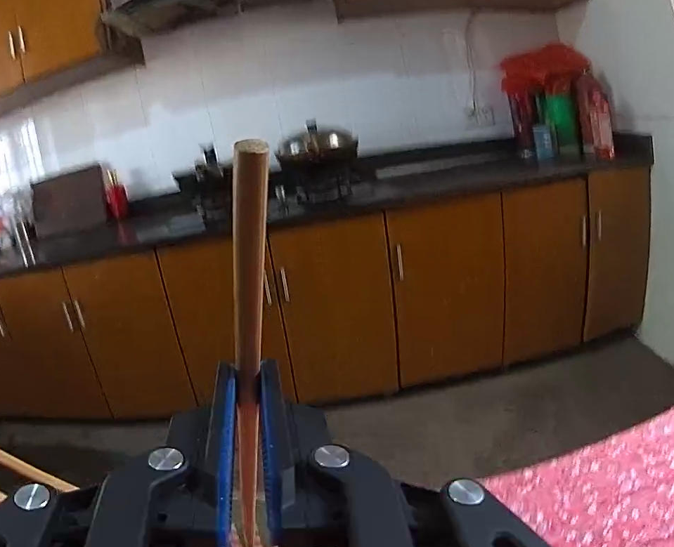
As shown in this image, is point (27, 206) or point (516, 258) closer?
point (516, 258)

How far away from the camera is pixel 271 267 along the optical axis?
1.391 metres

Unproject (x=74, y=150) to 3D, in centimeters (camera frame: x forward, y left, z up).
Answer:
(174.0, 123.0, 59.9)

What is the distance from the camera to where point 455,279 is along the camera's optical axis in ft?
4.778

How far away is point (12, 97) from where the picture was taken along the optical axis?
1372mm

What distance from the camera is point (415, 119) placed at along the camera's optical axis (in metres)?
1.834

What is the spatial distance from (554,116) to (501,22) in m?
0.530

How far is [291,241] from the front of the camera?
1.373 m

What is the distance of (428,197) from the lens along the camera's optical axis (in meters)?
1.363

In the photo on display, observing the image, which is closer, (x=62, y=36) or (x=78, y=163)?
(x=62, y=36)

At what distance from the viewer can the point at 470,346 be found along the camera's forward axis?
5.081 feet

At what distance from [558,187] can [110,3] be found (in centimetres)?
182.5

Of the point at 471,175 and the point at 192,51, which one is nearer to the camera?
the point at 471,175

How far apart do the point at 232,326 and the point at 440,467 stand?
2.742 ft

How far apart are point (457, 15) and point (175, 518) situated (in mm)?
2143

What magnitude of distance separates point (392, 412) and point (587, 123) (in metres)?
1.411

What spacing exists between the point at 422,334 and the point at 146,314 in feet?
3.195

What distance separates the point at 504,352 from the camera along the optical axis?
1.571 meters

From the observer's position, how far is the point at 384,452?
53.08 inches

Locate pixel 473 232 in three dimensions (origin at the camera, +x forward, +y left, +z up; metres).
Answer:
(1.411, -0.463, 0.135)

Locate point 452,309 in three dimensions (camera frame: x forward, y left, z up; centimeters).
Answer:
(149.2, -41.2, -12.5)
